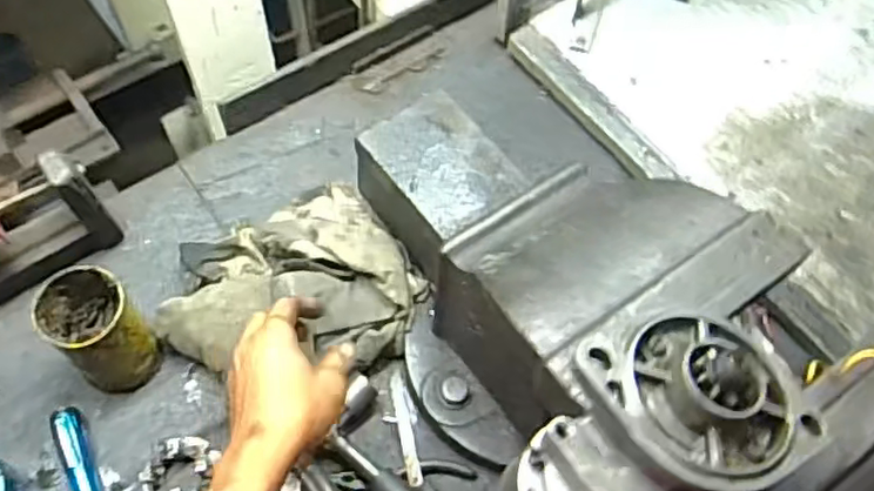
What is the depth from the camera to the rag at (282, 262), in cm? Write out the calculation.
Edges: (159, 304), (418, 302)
Real span parallel to the image plane: about 25.2 cm
Apparent span = sqrt((418 - 159)^2 + (304 - 302)^2) = 259 px
Focal length: about 740 px
Distance from the camera = focal length * real span / apparent span = 740 * 25.2 / 259 = 72.0 cm
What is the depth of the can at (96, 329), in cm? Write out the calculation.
Edges: (51, 276), (146, 383)
Real span parallel to the image plane: about 13.0 cm
Apparent span = sqrt((146 - 51)^2 + (383 - 276)^2) = 143 px
Distance from the camera = focal length * real span / apparent span = 740 * 13.0 / 143 = 67.3 cm
